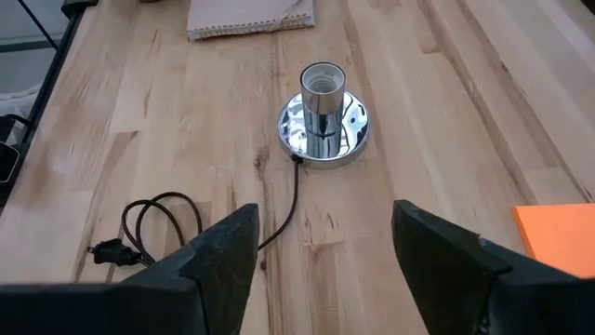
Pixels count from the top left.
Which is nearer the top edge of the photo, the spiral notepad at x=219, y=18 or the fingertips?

The spiral notepad at x=219, y=18

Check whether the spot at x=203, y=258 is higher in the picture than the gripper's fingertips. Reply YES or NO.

NO

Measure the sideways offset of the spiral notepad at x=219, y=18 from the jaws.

Left: 4.9in

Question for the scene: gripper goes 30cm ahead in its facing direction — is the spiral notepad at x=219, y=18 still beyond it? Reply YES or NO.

YES

